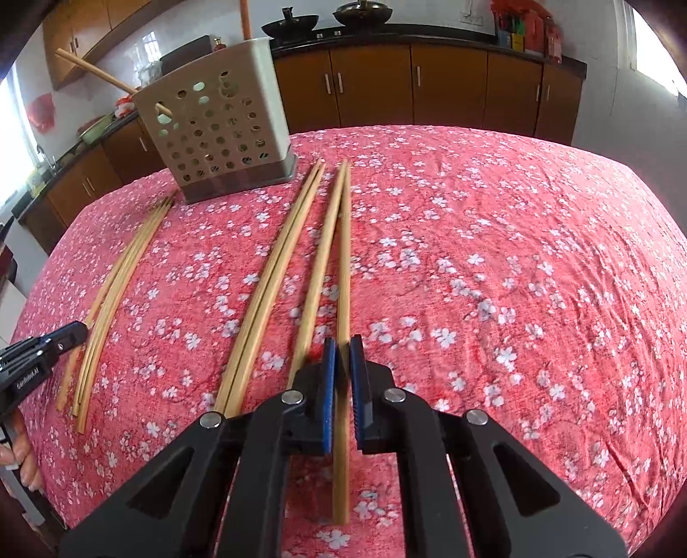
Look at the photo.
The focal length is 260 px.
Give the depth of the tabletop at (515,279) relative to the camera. 14.4 cm
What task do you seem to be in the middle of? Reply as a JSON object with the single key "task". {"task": "picking up or arranging thin wooden sticks on a table"}
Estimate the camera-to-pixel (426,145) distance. 26.8 cm
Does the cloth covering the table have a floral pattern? Yes, it does.
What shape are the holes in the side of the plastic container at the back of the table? Round.
